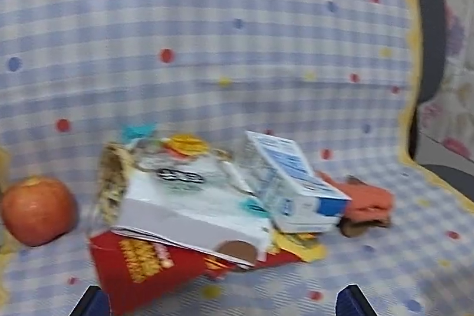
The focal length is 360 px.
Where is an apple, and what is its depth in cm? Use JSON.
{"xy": [39, 207], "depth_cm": 32.5}
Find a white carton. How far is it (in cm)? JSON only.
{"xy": [298, 199], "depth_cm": 28.6}
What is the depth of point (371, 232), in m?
0.359
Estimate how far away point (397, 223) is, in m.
0.376
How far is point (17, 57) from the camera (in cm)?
30.0
